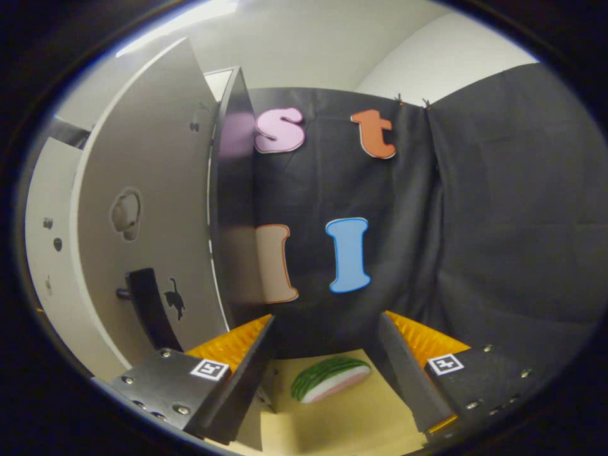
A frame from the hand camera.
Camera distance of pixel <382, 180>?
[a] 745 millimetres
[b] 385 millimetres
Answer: [a] 745 millimetres
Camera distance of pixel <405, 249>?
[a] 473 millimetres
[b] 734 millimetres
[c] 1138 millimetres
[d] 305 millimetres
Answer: [b] 734 millimetres
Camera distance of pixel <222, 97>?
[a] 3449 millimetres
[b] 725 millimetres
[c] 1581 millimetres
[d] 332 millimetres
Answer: [d] 332 millimetres
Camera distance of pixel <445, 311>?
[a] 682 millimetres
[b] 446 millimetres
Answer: [a] 682 millimetres
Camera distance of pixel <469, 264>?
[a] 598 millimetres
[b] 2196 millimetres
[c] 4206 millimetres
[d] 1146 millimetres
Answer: [a] 598 millimetres
